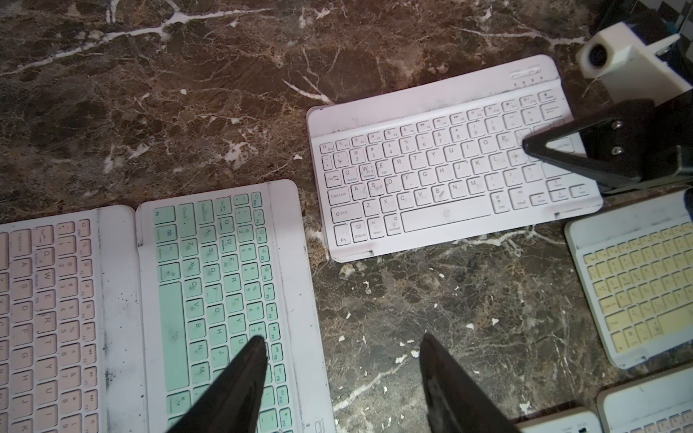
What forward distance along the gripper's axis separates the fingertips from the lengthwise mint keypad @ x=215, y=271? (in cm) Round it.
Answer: 11 cm
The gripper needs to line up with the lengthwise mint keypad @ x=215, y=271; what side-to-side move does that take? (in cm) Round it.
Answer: Left 12 cm
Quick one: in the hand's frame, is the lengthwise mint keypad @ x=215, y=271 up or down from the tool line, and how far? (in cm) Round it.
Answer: Down 6 cm
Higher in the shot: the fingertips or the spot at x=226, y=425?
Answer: The fingertips
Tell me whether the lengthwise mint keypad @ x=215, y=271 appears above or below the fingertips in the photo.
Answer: Above
